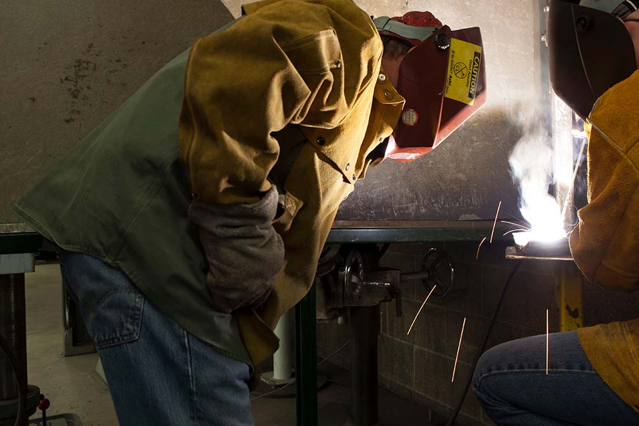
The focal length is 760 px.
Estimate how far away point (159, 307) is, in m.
1.219
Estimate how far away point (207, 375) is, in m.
1.228
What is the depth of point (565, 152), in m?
2.188
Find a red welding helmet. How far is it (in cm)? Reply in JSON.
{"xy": [433, 81], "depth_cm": 162.3}
